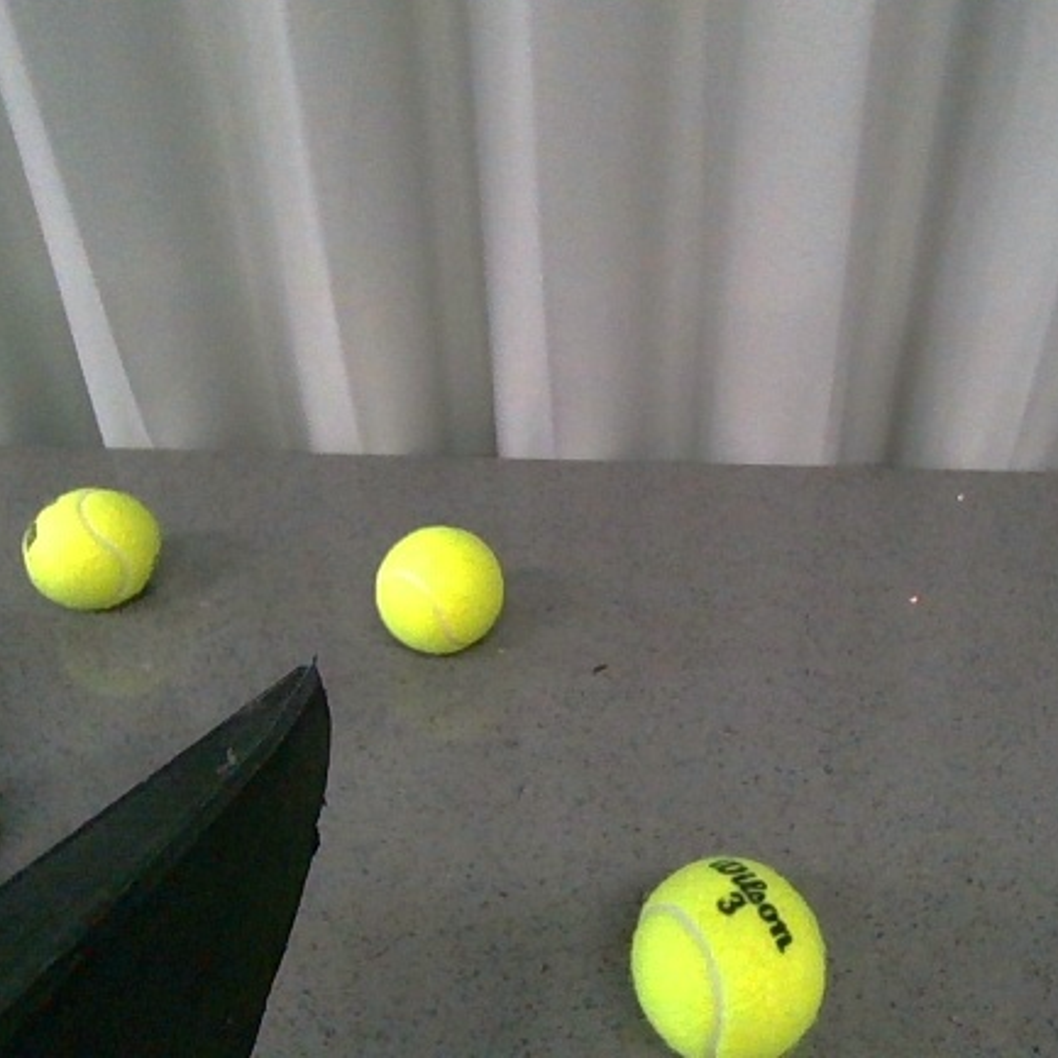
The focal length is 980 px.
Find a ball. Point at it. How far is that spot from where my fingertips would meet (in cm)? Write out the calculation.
Where the fingertips would meet: at (718, 701), depth ≈ 10.0 cm
Ball: at (729, 946), depth ≈ 30.8 cm
Ahead = object depth - fingertip depth = 30.8 - 10.0 = 20.8 cm
Right of the fingertips ≈ 2.0 cm
Down from the fingertips ≈ 12.5 cm
Distance = √(ahead² + right² + down²) = √(20.8² + 2.0² + 12.5²) = 24.3 cm
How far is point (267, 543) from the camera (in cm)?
61.2
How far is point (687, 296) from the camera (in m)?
0.675
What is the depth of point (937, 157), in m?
0.627
